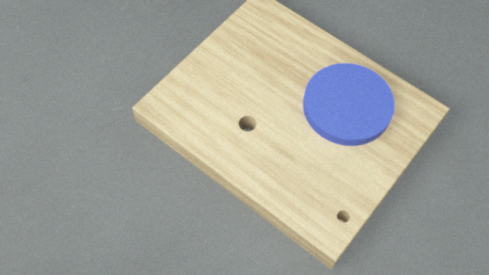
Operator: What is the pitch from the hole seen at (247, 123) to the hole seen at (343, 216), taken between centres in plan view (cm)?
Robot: 6.5 centimeters
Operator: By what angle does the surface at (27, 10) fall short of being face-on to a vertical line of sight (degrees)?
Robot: 0°
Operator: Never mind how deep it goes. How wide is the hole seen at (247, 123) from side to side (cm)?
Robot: 0.9 centimeters
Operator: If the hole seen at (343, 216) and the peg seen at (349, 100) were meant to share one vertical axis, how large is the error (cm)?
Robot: 5.9 centimeters
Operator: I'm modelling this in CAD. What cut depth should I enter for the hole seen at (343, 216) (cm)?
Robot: 1.2 centimeters
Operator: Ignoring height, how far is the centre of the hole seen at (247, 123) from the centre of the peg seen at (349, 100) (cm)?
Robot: 5.1 centimeters
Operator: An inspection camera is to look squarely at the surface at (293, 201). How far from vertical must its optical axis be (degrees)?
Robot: 0°
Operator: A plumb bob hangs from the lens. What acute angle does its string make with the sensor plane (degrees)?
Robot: 61°
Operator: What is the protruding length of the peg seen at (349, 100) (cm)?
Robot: 0.6 centimeters
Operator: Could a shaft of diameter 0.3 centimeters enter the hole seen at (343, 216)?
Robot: yes
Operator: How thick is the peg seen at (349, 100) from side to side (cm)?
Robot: 4.5 centimeters
